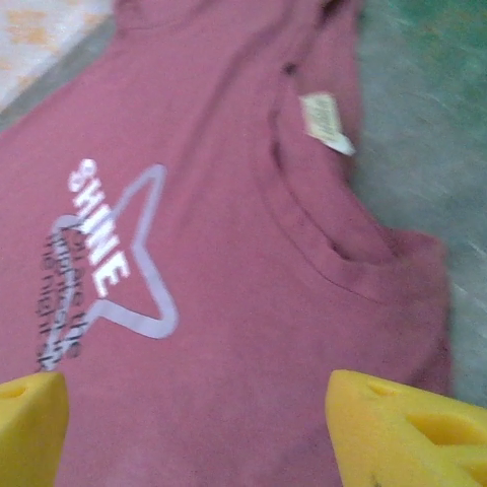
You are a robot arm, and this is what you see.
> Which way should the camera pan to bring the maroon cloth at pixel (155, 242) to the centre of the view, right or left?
left
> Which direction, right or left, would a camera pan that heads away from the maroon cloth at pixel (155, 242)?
right
